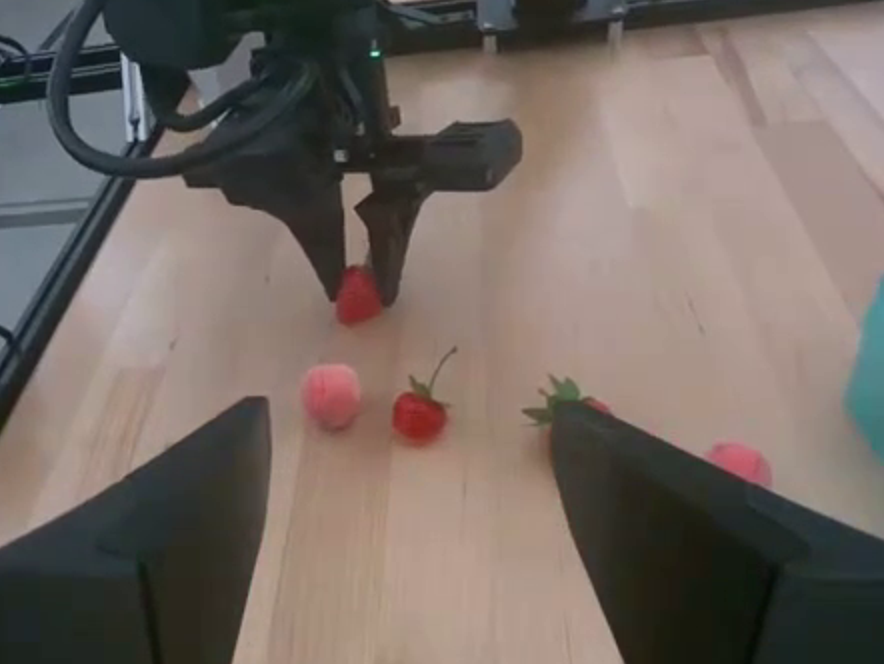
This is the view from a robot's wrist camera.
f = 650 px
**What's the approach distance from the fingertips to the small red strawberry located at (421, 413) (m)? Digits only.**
0.192

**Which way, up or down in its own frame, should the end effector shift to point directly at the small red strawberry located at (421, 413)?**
down

